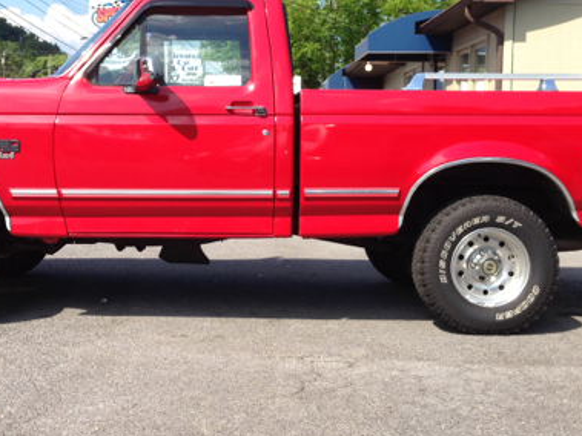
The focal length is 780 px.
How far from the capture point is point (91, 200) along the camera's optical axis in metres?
4.84

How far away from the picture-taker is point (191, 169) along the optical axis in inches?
190

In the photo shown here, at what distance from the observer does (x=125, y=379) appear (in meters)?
3.99

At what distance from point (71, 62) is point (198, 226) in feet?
4.39

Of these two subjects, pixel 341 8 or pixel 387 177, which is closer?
pixel 387 177

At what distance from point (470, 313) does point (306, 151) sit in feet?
4.76

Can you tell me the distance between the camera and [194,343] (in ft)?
15.4

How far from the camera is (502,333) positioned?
5104 mm

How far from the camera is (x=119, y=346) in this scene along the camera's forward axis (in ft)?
15.0

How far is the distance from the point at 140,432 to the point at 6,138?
227cm

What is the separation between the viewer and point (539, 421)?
362cm

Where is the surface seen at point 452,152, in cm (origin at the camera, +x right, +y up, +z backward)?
(100, 41, -488)

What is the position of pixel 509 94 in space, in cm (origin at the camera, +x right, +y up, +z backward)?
(137, 78, -494)

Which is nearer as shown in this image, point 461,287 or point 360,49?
point 461,287

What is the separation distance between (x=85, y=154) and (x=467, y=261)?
250 centimetres

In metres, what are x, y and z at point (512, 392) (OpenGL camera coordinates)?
(1.09, -0.86, -4.01)

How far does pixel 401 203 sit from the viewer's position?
497 cm

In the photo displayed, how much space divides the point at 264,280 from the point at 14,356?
2793 mm

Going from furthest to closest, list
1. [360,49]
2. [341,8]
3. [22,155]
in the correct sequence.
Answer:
[341,8] → [360,49] → [22,155]

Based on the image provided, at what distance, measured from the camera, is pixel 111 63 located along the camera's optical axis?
4.86 meters

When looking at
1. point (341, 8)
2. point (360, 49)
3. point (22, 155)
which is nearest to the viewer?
point (22, 155)

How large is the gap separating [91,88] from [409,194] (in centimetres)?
211
